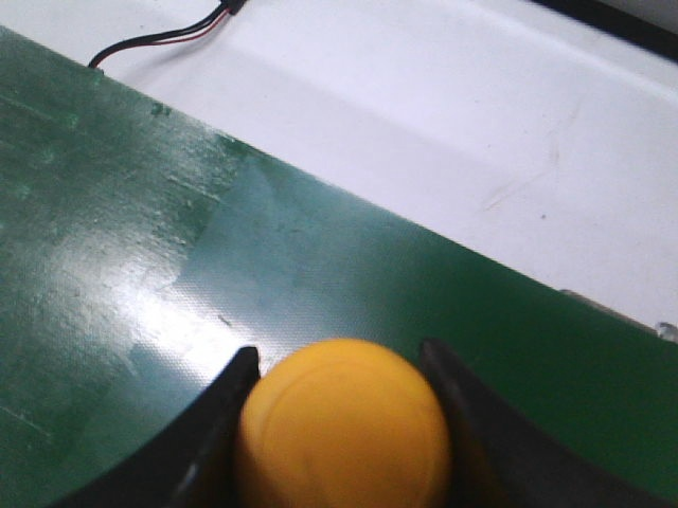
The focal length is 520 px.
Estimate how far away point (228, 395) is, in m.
0.089
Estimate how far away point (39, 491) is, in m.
0.152
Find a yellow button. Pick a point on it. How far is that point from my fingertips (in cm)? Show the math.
Where the fingertips would meet: pixel (349, 384), depth ≈ 11.7 cm
Yellow button: pixel (342, 429), depth ≈ 8.3 cm
Forward = object depth - fingertip depth = 8.3 - 11.7 = -3.4 cm
Right of the fingertips ≈ -0.2 cm
Down from the fingertips ≈ -0.2 cm
Distance = sqrt(forward^2 + right^2 + down^2) = sqrt((-3.4)^2 + (-0.2)^2 + (-0.2)^2) = 3.4 cm
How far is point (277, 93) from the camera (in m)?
0.275
